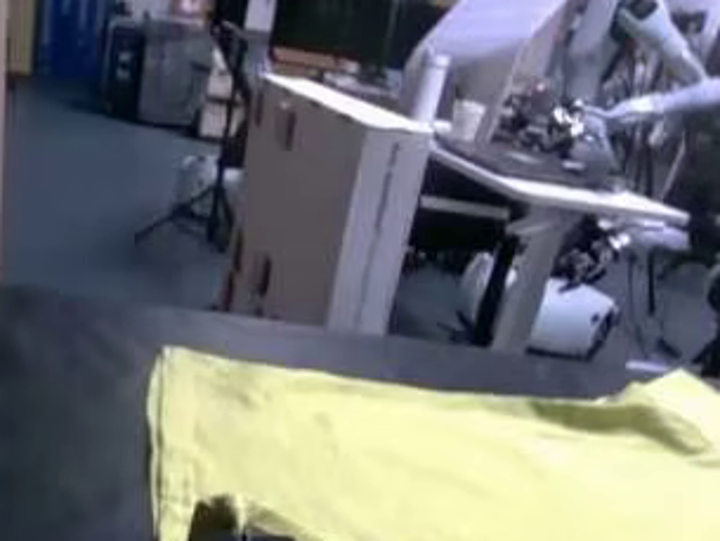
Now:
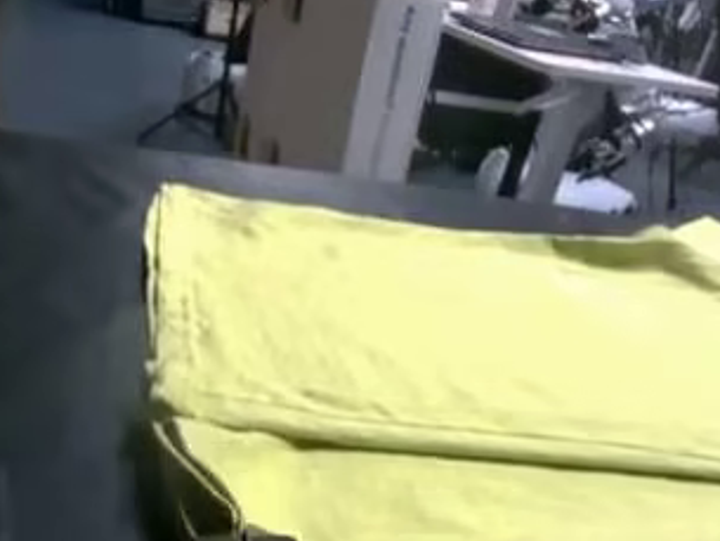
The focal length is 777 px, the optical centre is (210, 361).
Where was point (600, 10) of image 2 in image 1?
[575, 130]
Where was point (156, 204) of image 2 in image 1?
[159, 370]
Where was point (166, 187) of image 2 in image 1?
[168, 351]
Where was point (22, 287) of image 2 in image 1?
[31, 466]
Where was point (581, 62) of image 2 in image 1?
[557, 190]
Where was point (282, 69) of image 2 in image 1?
[274, 191]
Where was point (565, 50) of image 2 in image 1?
[542, 177]
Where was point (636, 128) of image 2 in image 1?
[613, 242]
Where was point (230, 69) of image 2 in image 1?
[223, 173]
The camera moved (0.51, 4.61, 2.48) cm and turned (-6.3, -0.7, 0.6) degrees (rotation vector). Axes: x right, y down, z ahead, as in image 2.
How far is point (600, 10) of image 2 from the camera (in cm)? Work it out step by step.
Match in image 1: (575, 130)
Lens distortion: small
Without the rotation = (575, 130) rotated by (6.3, 0.7, -0.6) degrees = (599, 28)
Parallax in y = 28 − 10 = 18 px
Pixels from centre = 28 − 361 = -333 px
Depth = (focal length × move down − pixels from centre × move ahead) / parallax = (777 × 4.61 − (-333) × 2.48) / 18 = (3581.97 − (-825.84)) / 18 = 4407.81 / 18 = 244.9 cm
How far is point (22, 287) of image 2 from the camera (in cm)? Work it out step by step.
Match in image 1: (31, 466)
Lens distortion: small
Without the rotation = (31, 466) rotated by (6.3, 0.7, -0.6) degrees = (43, 382)
Parallax in y = 382 − 287 = 95 px
Pixels from centre = 382 − 361 = 21 px
Depth = (focal length × move down − pixels from centre × move ahead) / parallax = (777 × 4.61 − 21 × 2.48) / 95 = (3581.97 − 52.08) / 95 = 3529.89 / 95 = 37.2 cm
